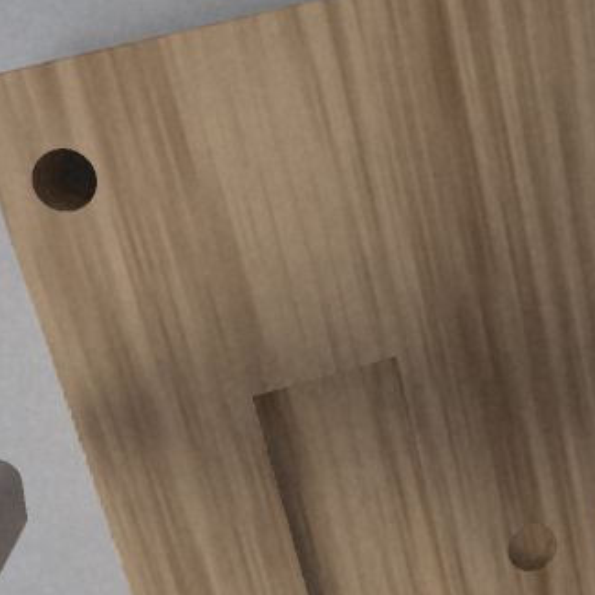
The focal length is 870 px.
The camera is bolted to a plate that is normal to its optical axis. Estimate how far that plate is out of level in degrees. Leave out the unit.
13
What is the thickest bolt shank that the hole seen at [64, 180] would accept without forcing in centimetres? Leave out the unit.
1.2
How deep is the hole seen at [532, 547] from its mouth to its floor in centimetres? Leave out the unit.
0.4
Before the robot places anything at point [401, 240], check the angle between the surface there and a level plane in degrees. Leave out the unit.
0
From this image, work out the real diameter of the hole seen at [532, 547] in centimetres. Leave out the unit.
1.2
